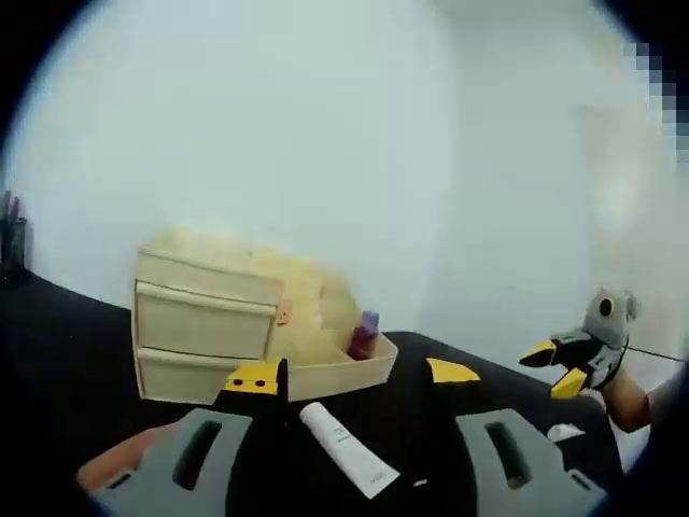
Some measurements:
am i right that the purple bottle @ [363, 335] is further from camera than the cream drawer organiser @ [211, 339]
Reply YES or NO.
YES.
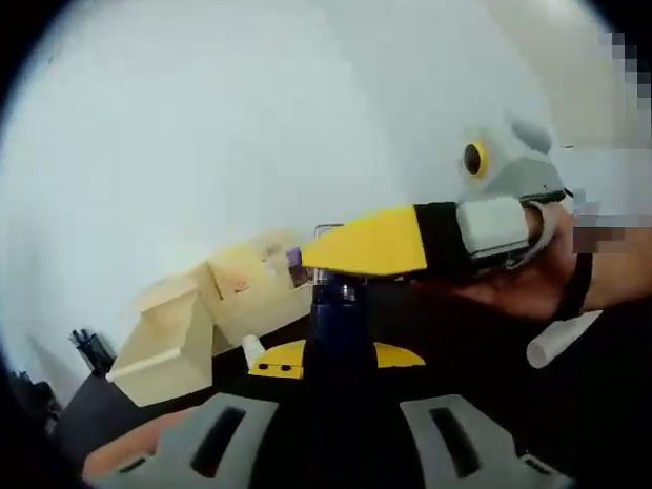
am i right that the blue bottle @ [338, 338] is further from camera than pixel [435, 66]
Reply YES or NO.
NO.
